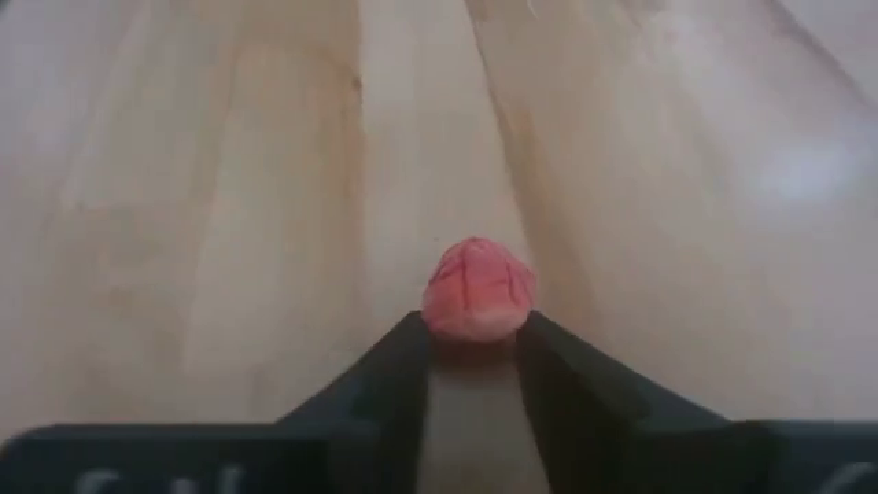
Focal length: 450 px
From the end effector fingertips to the pink fruit it is 0.7 in.
